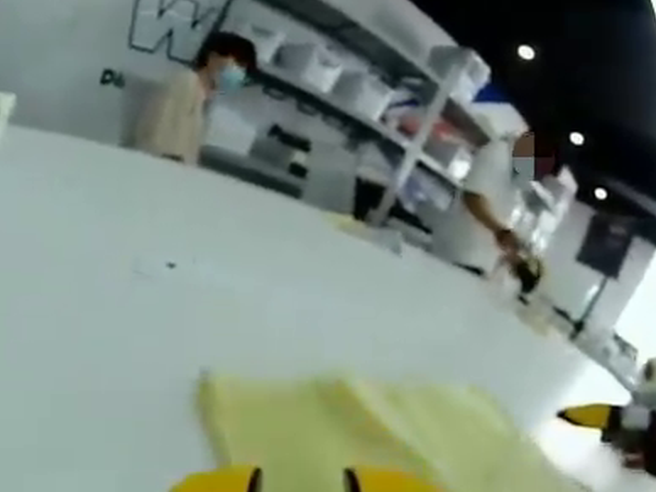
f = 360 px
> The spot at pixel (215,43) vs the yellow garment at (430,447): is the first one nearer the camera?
no
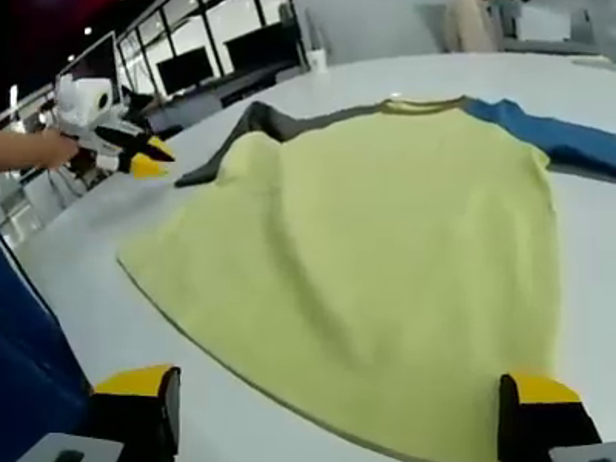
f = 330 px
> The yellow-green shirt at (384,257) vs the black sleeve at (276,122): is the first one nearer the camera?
yes
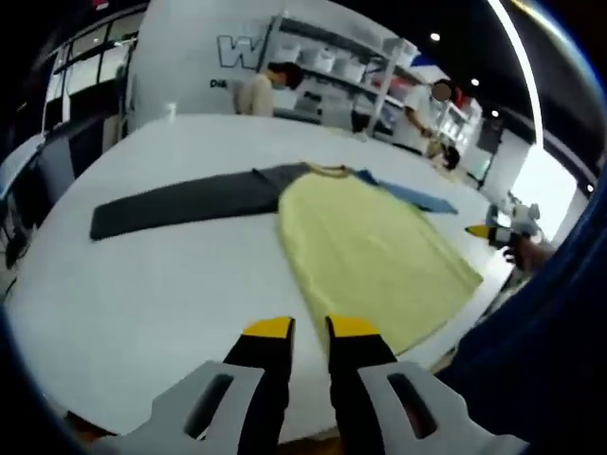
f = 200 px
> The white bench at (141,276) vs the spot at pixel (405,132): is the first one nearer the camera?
yes
